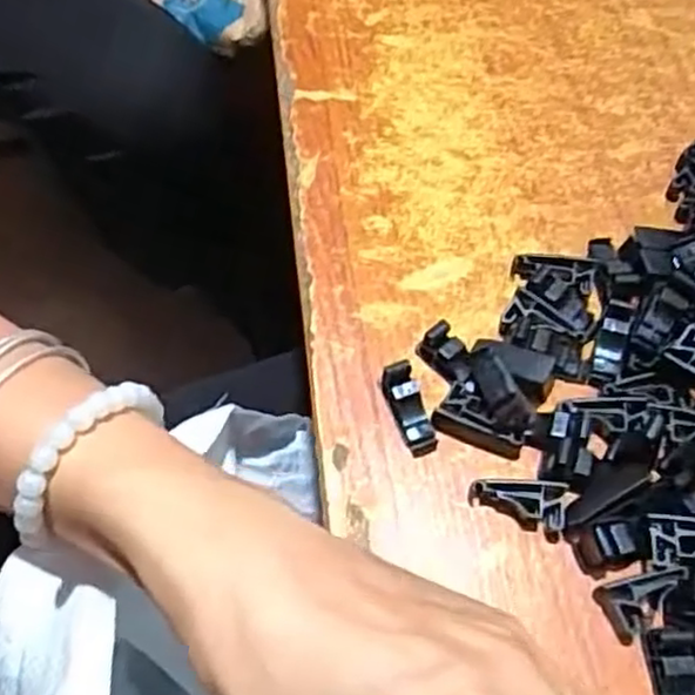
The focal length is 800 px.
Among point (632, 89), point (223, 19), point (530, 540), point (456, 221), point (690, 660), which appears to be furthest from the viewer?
point (223, 19)

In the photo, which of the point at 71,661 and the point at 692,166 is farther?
the point at 692,166

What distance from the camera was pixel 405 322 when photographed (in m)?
0.294

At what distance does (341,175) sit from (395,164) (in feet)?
0.076

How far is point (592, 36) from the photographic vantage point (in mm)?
363

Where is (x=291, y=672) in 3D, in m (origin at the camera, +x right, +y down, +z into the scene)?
(-0.013, 0.074, 0.183)

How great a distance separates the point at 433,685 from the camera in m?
0.176

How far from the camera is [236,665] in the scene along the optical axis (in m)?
0.189

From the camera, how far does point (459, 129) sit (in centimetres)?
33.8

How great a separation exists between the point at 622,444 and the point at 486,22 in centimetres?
21.2

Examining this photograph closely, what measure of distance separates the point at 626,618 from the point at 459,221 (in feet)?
0.508

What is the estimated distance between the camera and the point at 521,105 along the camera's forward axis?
0.343 m

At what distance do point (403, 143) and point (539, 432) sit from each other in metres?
0.138

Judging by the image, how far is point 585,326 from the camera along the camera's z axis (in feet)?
0.942

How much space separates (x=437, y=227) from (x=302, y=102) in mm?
85

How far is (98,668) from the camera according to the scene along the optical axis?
0.246 meters

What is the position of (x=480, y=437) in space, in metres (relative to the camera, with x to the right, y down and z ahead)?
(0.044, 0.030, 0.265)

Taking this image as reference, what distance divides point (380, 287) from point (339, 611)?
0.459ft

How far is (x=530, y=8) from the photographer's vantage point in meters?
0.371

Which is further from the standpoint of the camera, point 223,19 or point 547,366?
point 223,19

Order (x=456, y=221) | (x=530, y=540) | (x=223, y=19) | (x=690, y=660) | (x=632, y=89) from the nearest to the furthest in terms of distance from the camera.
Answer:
(x=690, y=660) → (x=530, y=540) → (x=456, y=221) → (x=632, y=89) → (x=223, y=19)

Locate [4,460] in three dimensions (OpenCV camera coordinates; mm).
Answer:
(-106, 35, 248)

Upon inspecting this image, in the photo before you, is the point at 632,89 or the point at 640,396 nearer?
the point at 640,396
